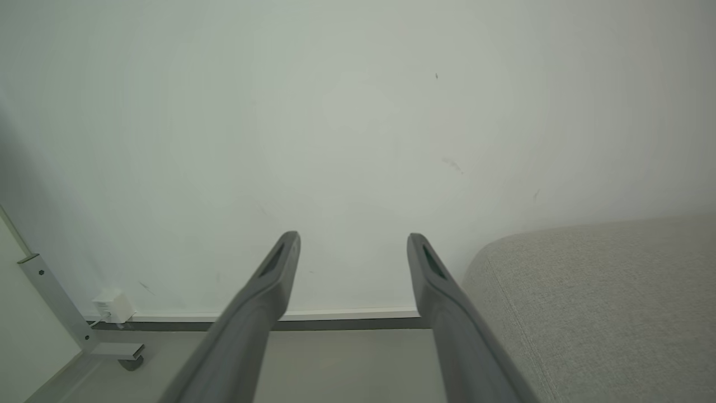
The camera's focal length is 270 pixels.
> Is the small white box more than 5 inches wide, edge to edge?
no
